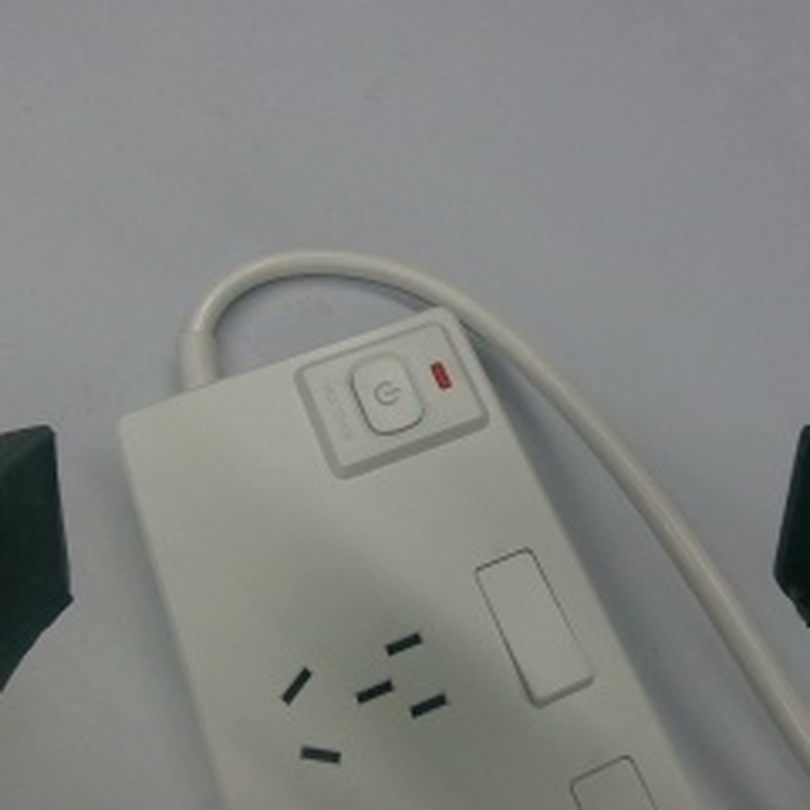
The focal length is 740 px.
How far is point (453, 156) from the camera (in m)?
0.227
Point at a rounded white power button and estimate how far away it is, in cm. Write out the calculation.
Position in the image: (383, 386)
Edges: (370, 358), (402, 429)
Apparent size = √((402 − 370)² + (429 − 358)²) = 78 px
Physical size ≈ 1.8 cm
Distance from the camera = focal length × physical size / apparent size = 740 × 1.8 / 78 = 17.1 cm
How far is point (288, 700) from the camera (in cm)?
14.3
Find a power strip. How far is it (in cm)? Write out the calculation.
Position in the image: (413, 680)
Edges: (190, 684), (571, 555)
Apparent size = √((571 − 190)² + (684 − 555)²) = 402 px
Physical size ≈ 8.2 cm
Distance from the camera = focal length × physical size / apparent size = 740 × 8.2 / 402 = 15.1 cm
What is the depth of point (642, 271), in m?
0.212
